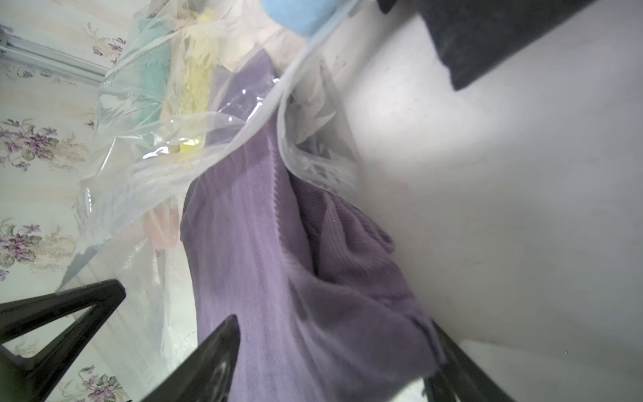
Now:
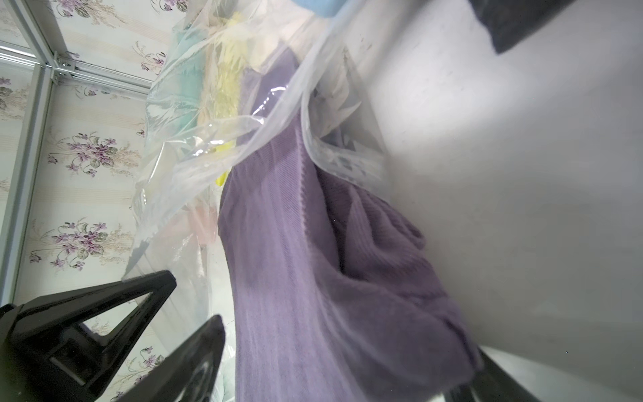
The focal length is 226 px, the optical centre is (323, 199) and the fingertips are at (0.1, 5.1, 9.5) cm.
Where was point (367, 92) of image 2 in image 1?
[342, 103]
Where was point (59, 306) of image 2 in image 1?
out of view
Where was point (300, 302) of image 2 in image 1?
[271, 309]
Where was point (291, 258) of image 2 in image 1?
[262, 264]
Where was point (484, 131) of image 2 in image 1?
[444, 155]
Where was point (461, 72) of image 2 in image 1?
[425, 100]
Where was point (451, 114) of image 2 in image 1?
[416, 136]
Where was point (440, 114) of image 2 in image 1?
[407, 135]
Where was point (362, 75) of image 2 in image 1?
[337, 86]
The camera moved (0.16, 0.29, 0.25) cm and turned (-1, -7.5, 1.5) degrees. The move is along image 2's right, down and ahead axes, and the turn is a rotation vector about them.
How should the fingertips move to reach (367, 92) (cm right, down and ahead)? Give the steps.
Match in image 1: (342, 103)
Lens distortion: small
Corrected for the turn = (342, 103) rotated by (1, 7.5, -1.5) degrees = (370, 96)
Parallax in y = 96 - 92 = 4 px, too small to triangulate
Estimated depth ≈ 11.6 cm
Right of the camera ≈ 2.3 cm
Down from the camera ≈ -5.2 cm
Offset = (right, down, depth) - fingertips = (2.3, -5.2, 11.6) - (0.1, 5.1, 9.5) = (2.2, -10.3, 2.1) cm
Between the fingers? no
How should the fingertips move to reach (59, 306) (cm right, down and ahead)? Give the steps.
Match in image 1: out of view, so can't triangulate
Estimated depth ≈ 15.5 cm
Right of the camera ≈ -18.2 cm
Down from the camera ≈ 6.8 cm
Offset = (right, down, depth) - fingertips = (-18.2, 6.8, 15.5) - (0.1, 5.1, 9.5) = (-18.3, 1.7, 6.0) cm
Between the fingers? no
